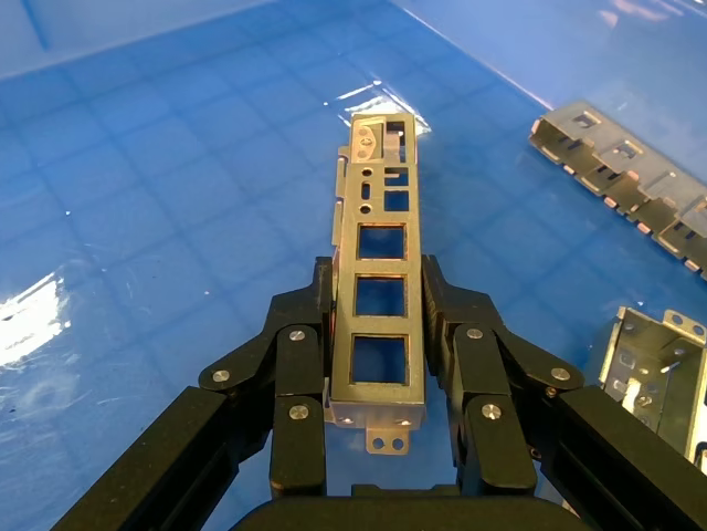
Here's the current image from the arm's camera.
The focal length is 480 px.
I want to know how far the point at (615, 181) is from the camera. Around 207 millimeters
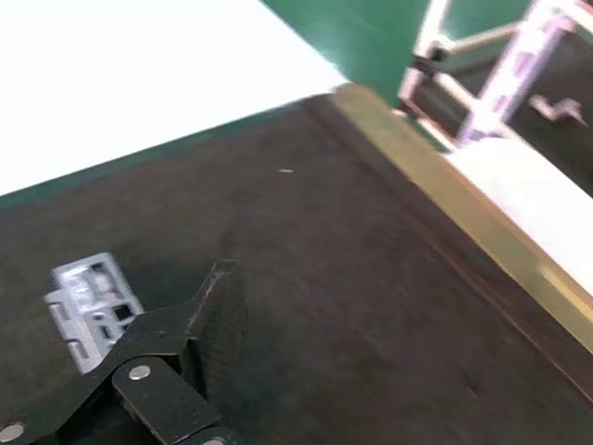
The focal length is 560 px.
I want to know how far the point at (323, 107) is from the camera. Around 444 millimeters
